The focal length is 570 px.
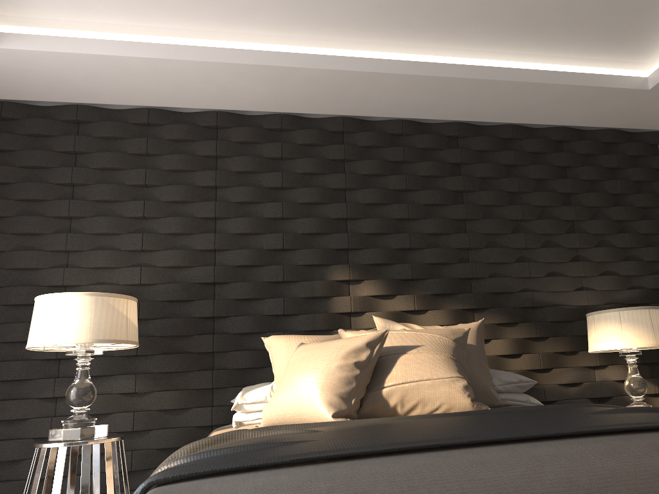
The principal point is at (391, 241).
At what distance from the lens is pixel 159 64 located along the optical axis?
3.04 metres

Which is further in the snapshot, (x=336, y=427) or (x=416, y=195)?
(x=416, y=195)

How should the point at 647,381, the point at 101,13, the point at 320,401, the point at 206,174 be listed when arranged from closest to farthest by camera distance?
the point at 320,401, the point at 101,13, the point at 206,174, the point at 647,381

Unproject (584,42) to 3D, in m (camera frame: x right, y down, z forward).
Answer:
(1.16, -1.19, 3.40)

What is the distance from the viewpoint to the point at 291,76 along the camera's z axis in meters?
3.24

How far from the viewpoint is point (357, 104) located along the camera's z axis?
3607mm

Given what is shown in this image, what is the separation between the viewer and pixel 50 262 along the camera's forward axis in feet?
10.4

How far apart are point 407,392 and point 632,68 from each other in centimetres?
271

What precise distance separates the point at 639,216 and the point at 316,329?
2.43 meters

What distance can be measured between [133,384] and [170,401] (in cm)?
22

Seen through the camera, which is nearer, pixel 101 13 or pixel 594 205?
pixel 101 13

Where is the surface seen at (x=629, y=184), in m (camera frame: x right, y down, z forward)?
(1.72, -0.41, 4.10)

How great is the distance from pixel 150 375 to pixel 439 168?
2.17 m

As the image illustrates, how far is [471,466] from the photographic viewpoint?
1335mm

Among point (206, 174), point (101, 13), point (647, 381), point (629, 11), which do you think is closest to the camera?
point (101, 13)

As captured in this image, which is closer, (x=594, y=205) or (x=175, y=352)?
(x=175, y=352)

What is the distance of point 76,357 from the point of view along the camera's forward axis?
3.06m

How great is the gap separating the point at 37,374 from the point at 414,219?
231 centimetres

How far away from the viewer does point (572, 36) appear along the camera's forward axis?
333 cm

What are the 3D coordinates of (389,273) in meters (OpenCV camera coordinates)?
(-0.01, 0.20, 3.57)

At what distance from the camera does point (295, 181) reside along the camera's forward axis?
3569 millimetres

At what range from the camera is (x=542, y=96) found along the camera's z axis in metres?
3.64

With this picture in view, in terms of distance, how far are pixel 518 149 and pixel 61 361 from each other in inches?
123
